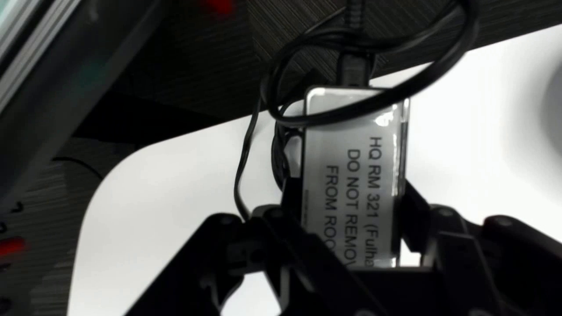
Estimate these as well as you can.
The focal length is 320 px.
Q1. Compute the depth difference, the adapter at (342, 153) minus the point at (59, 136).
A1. -0.120 m.

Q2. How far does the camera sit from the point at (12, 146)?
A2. 0.275 m.

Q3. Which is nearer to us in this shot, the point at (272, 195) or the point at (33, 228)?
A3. The point at (272, 195).

